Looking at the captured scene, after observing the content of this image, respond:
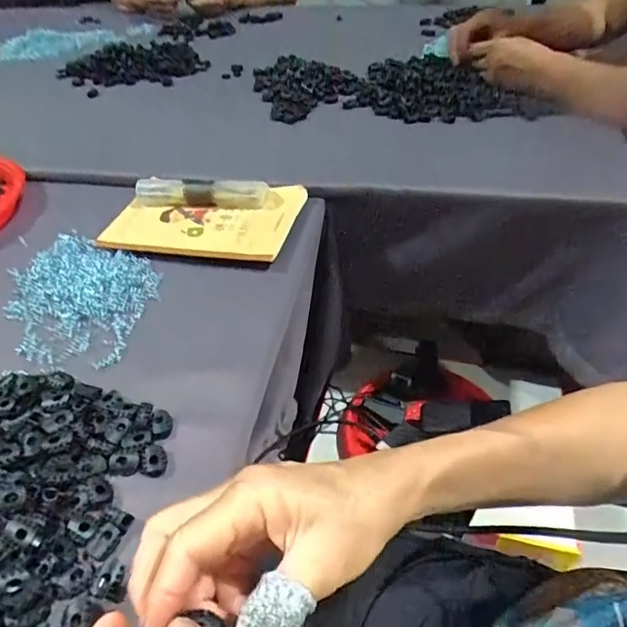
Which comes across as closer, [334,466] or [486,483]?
[334,466]

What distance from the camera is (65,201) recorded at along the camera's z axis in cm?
63.5

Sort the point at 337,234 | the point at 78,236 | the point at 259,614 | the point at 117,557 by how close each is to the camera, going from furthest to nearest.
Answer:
the point at 337,234, the point at 78,236, the point at 117,557, the point at 259,614

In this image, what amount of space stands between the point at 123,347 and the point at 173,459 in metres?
0.131

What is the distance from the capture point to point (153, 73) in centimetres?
95.7

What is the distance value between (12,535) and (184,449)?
11.7 cm

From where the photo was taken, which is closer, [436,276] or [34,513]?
[34,513]

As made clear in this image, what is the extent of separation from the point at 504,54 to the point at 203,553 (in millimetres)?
790

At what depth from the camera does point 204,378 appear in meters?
0.430

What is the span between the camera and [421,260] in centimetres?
66.7

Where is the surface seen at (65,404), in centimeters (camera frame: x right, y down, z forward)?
(-19.4, 7.2, 38.9)

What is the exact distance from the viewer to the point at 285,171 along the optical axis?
107.4 cm

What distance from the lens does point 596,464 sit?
0.295 m

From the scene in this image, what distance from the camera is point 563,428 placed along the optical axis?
0.300 m

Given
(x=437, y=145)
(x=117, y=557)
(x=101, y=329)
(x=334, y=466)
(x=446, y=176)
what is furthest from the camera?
(x=446, y=176)

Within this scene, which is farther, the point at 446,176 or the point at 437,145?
the point at 446,176

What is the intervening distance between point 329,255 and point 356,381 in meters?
0.373

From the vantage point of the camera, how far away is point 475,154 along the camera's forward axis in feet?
2.848

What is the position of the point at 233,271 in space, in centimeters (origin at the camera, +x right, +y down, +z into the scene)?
(-8.4, -4.4, 51.9)

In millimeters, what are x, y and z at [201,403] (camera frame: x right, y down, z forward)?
(-91, 73, 406)

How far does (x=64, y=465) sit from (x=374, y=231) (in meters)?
0.445

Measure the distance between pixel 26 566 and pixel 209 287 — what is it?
285 mm

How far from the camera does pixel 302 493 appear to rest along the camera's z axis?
0.220 m
